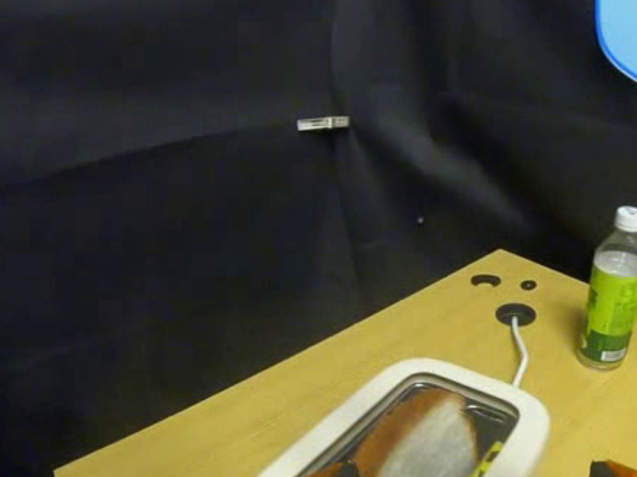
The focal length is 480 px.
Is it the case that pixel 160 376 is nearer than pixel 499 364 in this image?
No

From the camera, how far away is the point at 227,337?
911 mm

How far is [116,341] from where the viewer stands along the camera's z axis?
794 mm

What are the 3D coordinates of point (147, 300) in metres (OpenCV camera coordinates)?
(-0.315, 0.115, 0.815)

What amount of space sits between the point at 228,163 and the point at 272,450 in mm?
564

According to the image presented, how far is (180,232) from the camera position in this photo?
32.44 inches

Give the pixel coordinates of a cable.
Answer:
(520, 341)

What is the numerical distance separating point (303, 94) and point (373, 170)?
0.756 ft

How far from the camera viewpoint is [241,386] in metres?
0.580

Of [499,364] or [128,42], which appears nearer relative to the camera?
[499,364]

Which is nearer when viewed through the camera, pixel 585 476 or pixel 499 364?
pixel 585 476

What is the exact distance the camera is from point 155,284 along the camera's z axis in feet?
2.682

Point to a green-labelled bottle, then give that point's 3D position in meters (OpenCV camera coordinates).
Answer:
[614,290], at (0.306, 0.060, 0.424)

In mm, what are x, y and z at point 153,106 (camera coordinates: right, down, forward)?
(-294, -251, 745)

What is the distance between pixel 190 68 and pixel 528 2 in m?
0.557

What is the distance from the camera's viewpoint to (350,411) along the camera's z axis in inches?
10.44

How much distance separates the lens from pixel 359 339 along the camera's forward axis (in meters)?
0.621

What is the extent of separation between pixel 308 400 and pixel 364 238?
0.554 meters

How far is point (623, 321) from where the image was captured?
431mm
